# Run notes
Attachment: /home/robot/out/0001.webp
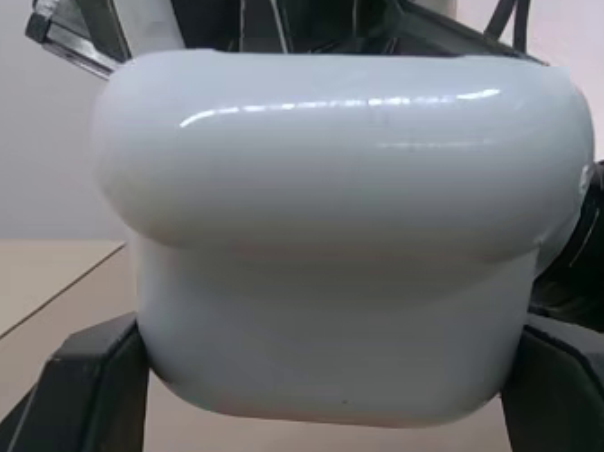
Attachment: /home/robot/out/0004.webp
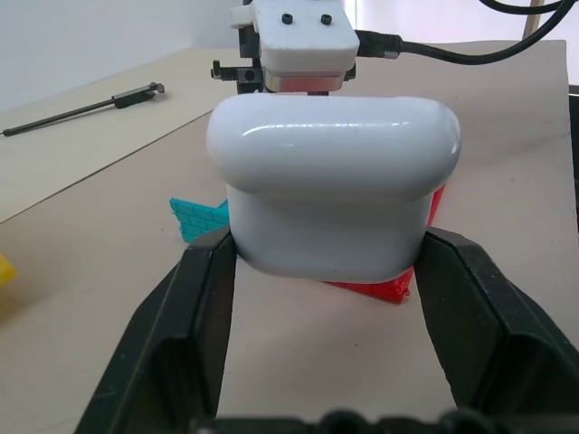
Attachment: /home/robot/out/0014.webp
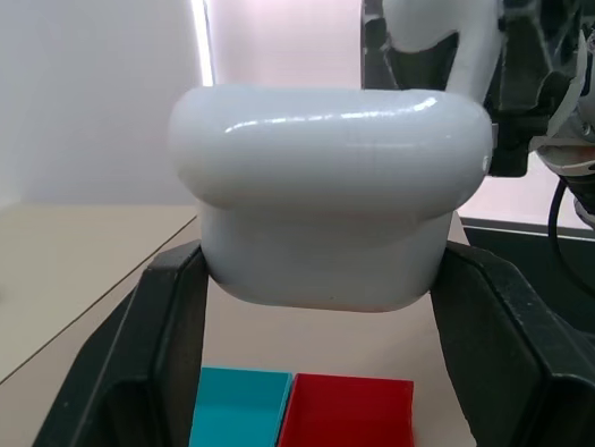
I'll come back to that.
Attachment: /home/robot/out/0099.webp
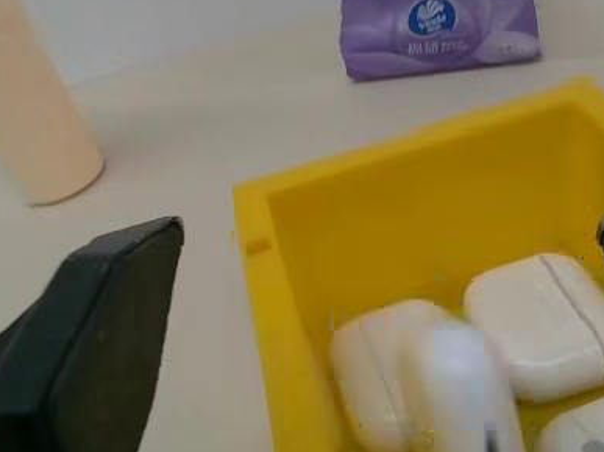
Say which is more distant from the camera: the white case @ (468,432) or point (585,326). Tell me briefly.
That would be point (585,326).
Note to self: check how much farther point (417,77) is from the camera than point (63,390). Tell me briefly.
Estimated 29.7 cm.
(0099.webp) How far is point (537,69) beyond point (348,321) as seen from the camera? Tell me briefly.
Around 13.9 cm, I think.
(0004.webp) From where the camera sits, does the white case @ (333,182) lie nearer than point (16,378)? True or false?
True.
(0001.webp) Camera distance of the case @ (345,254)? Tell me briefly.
The case @ (345,254) sits about 7.4 cm away.
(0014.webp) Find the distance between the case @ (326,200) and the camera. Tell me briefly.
Close to 7.0 cm.
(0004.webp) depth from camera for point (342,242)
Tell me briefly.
8.7 cm from the camera.
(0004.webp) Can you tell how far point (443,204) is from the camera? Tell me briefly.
Around 23.1 cm.
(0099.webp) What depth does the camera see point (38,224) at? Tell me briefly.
34.4 cm.
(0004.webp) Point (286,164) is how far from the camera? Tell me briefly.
That's 6.8 cm.
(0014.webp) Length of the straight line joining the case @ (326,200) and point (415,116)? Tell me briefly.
roughly 1.8 cm
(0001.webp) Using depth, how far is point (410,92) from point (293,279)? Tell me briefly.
Looks like 2.6 cm.
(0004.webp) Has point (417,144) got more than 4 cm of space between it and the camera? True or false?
True.
